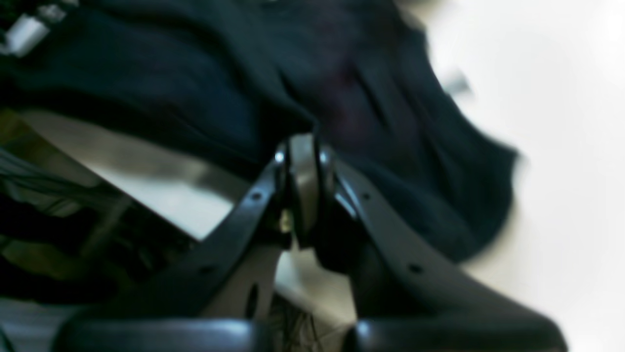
Input: What depth does the camera see point <545, 68> at? (in millimetres)
Output: Close to 210 mm.
Input: Report the depth difference of point <579, 73> with respect to point <387, 326>. (in millimetres)
Output: About 165 mm further away.
Input: Based on this photo, what's the distance between point <481, 15> and point <561, 36>? (in millimetres)
Output: I get 65 mm.
Input: Estimate depth: point <540, 147>. (in millimetres)
Output: Close to 186 mm.
Input: depth of point <561, 36>
(in millimetres)
Output: It's about 219 mm away.
Input: Which is at a greater distance from the camera, point <481, 15> or point <338, 300>?
Output: It would be point <481, 15>.
